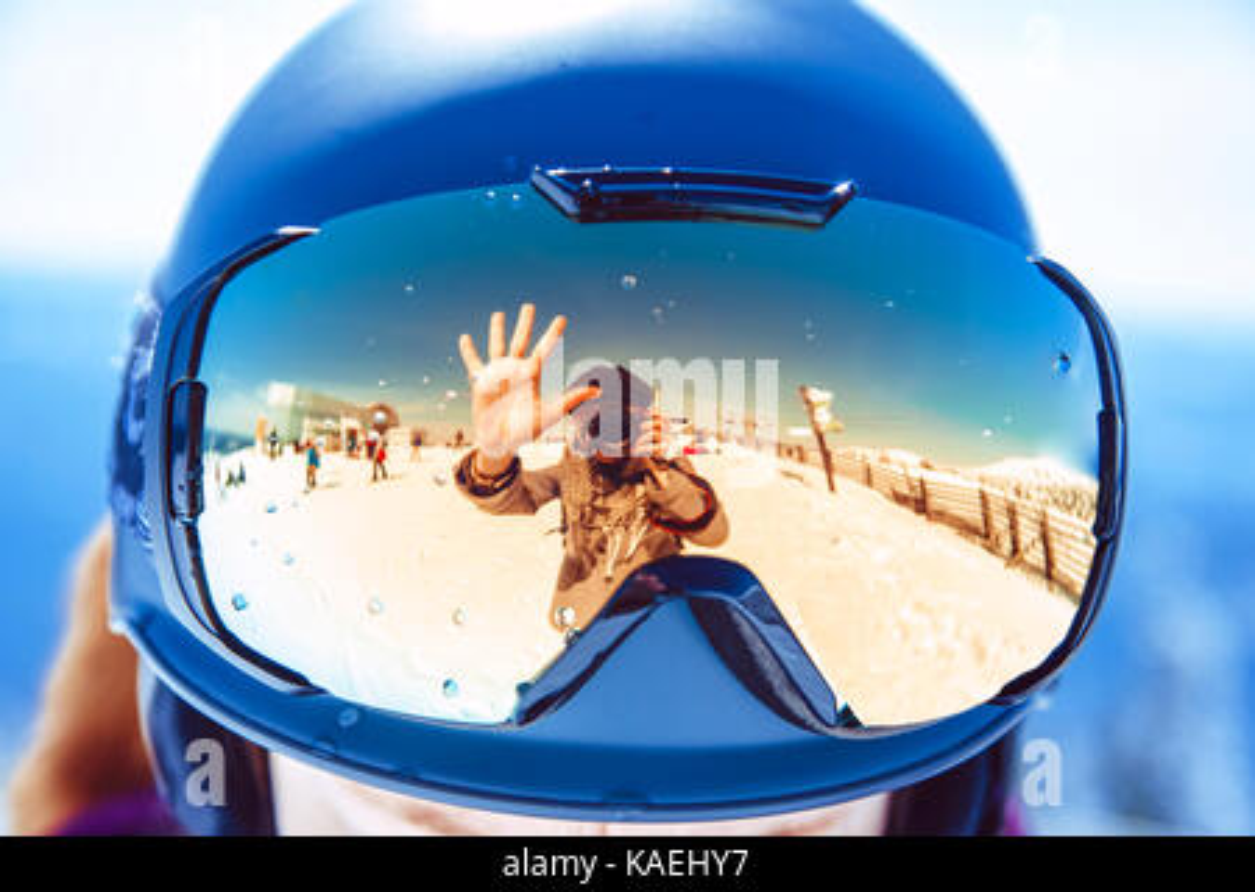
[request] Along its longest axis, how long is the mirrored goggle lens?
[1] 701mm
[2] 345mm
[3] 84mm
[4] 170mm
[reply] 4
[request] Camera distance of the mirrored goggle lens?
[1] 183mm
[2] 105mm
[reply] 1
